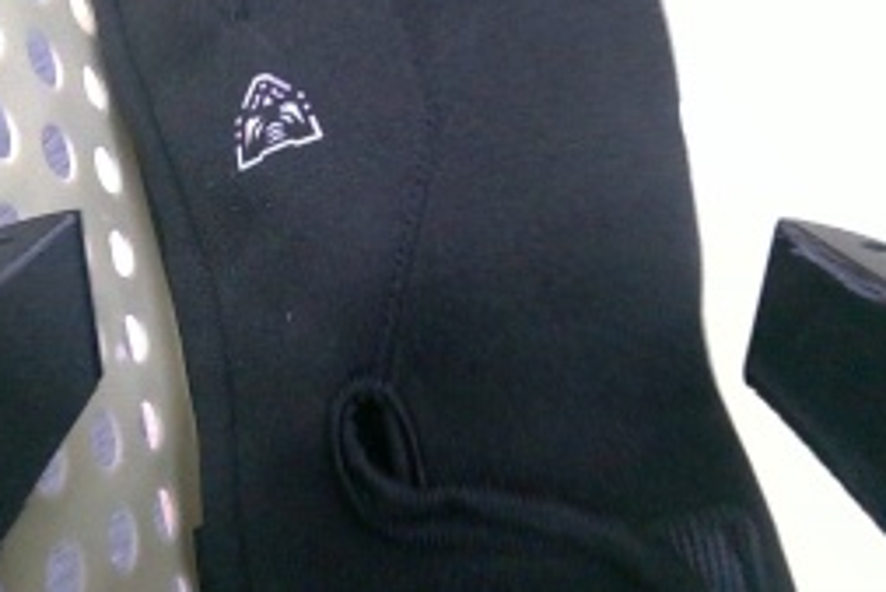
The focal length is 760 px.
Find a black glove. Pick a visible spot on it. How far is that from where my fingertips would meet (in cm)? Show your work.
Where the fingertips would meet: pixel (408, 237), depth ≈ 10.8 cm
Black glove: pixel (383, 15), depth ≈ 11.3 cm
Ahead = object depth - fingertip depth = 11.3 - 10.8 = 0.5 cm
Right of the fingertips ≈ -0.3 cm
Down from the fingertips ≈ -3.3 cm
Straight-line distance = √(ahead² + right² + down²) = √(0.5² + (-0.3)² + (-3.3)²) = 3.4 cm
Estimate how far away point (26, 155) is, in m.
0.10
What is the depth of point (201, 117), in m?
0.12
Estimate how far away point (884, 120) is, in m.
0.14
